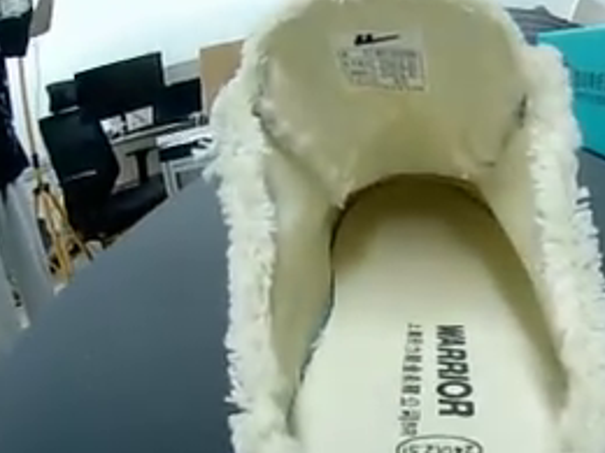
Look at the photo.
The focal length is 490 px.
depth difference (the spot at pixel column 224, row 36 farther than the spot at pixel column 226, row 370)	2.89 m
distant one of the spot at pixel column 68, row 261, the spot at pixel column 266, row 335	The spot at pixel column 68, row 261
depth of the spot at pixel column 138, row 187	2.53 m
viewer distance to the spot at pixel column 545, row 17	2.66 m
